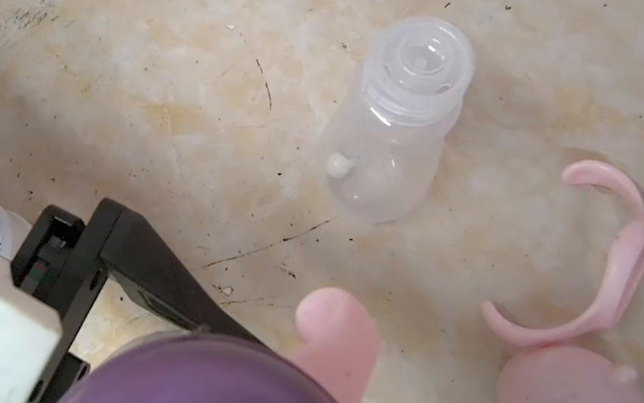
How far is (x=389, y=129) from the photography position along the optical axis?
0.293 m

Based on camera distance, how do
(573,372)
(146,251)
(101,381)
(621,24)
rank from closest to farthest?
(101,381), (146,251), (573,372), (621,24)

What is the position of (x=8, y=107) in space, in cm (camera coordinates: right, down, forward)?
(-27.0, -7.7, 38.1)

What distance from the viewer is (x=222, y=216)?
0.374 m

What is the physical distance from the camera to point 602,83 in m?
0.466

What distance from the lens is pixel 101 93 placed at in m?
0.398

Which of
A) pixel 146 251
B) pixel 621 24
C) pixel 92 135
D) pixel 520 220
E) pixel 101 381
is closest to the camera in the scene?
pixel 101 381

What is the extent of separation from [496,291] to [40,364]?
342 millimetres

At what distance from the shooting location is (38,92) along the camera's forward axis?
15.37 inches

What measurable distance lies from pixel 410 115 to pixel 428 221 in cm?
13.2

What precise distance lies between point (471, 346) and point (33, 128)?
0.368 m

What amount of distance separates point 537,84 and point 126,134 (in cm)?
33.2

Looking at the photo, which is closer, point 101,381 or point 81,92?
point 101,381

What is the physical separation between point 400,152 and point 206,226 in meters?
0.149

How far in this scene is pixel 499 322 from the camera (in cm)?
37.1

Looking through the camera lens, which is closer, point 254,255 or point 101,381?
point 101,381

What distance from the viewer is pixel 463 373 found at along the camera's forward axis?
1.184 ft

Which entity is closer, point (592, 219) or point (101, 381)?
point (101, 381)

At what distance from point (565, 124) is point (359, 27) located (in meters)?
0.173

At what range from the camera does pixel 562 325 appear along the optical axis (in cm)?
36.2

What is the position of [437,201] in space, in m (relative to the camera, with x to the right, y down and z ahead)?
(0.079, 0.000, 0.405)

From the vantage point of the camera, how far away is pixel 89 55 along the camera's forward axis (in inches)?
16.15

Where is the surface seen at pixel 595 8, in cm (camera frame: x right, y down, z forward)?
(21.7, -15.0, 49.4)
